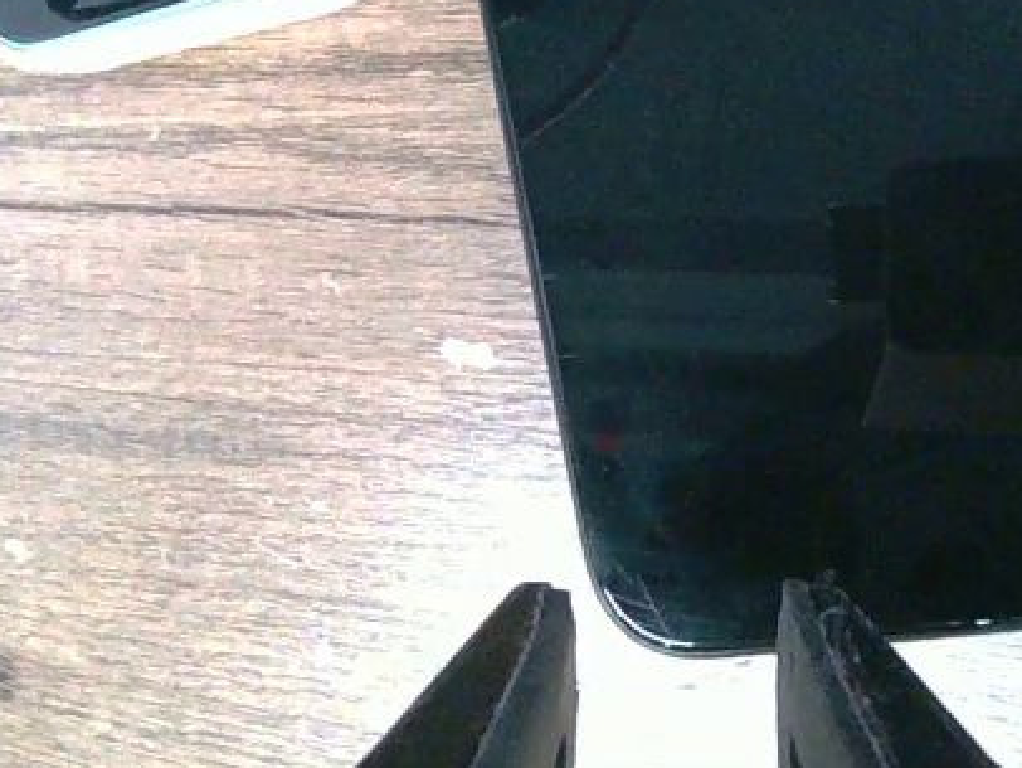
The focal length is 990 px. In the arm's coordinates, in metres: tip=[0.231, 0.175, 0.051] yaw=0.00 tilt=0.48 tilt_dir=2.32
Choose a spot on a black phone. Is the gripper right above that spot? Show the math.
Black phone: at (852, 64)
Spot straight below the gripper: (728, 575)
Gap right in the picture ~ 0.012 m
Gap up in the picture ~ 0.057 m
Picture right, in the arm's axes = (cos(yaw), sin(yaw)) = (cos(0.00), sin(0.00)) = (1.000, 0.000)
Picture up, in the arm's axes = (-sin(yaw), cos(yaw)) = (0.000, 1.000)
Move = gap right * picture right + gap up * picture up = 0.012 * (1.000, 0.000) + 0.057 * (0.000, 1.000) = (0.012, 0.057) m
Target = tip + move = (0.231, 0.175) + (0.012, 0.057) = (0.243, 0.232) m
Length of the move = sqrt(0.012**2 + 0.057**2) = 0.058 m
Lined up (within 0.02 m)? 0.058 >= 0.02, so no
